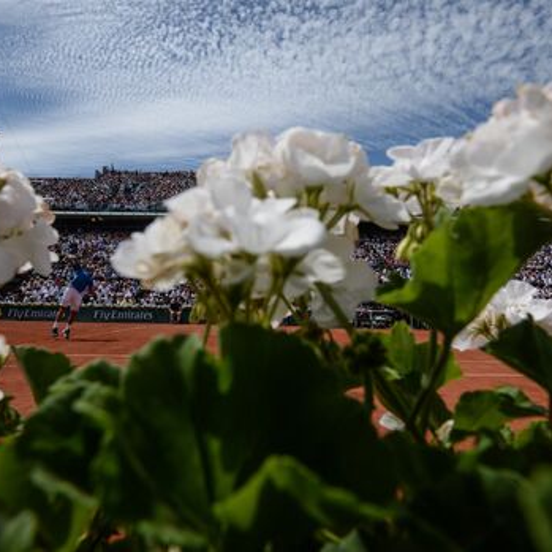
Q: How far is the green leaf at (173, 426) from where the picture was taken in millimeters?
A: 215 mm
